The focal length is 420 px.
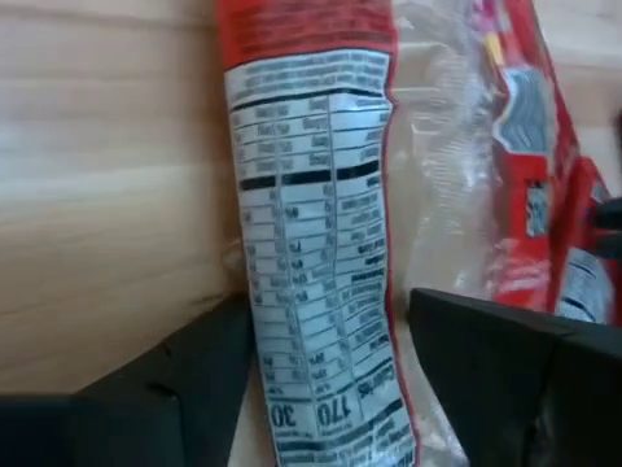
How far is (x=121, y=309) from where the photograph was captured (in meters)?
0.093

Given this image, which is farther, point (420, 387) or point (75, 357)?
point (420, 387)

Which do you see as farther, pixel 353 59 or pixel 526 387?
pixel 353 59

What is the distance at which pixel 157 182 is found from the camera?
3.94 inches

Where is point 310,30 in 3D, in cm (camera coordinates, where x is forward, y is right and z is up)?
(9.0, 0.0, 4.4)

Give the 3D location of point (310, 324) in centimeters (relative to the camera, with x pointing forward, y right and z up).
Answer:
(9.4, 0.0, -2.0)

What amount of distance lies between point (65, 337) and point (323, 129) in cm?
7.1

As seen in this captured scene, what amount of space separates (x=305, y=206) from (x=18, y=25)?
69 mm

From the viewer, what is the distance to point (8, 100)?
0.080 metres

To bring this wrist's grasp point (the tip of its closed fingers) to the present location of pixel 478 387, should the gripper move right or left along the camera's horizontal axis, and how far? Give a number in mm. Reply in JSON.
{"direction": "right", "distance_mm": 25}

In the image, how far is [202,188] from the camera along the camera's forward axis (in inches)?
4.24

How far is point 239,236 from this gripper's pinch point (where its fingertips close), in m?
0.031

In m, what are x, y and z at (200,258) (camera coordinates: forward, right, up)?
(0.105, -0.028, -0.006)

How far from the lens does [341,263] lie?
0.097 meters

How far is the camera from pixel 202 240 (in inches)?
4.20

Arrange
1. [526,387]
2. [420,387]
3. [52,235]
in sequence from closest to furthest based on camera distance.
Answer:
1. [526,387]
2. [52,235]
3. [420,387]

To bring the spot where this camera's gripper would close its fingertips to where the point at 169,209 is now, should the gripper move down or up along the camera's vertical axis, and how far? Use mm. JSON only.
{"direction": "up", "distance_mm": 26}

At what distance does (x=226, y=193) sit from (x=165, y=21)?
4.6 centimetres

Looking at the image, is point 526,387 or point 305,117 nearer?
point 526,387

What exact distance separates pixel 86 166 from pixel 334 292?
0.204ft

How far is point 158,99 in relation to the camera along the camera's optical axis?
101mm

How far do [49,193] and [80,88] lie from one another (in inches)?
0.96

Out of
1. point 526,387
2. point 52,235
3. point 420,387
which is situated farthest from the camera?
point 420,387

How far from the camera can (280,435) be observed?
0.315 feet

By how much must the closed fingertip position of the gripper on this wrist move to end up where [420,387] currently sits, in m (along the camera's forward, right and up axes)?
(0.004, 0.025, -0.021)

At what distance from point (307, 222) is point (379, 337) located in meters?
0.035

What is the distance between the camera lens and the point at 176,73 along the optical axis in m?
0.104
